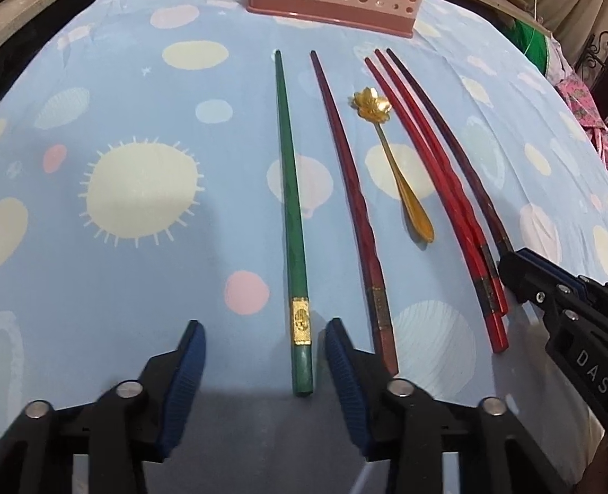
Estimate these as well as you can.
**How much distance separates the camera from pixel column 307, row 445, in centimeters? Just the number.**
10.9

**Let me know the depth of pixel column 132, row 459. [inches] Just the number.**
2.0

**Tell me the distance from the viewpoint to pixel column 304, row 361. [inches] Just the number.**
4.9

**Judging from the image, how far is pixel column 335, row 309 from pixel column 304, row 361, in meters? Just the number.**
0.026

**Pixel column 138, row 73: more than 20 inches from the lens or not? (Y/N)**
N

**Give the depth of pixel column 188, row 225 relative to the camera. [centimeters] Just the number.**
14.4

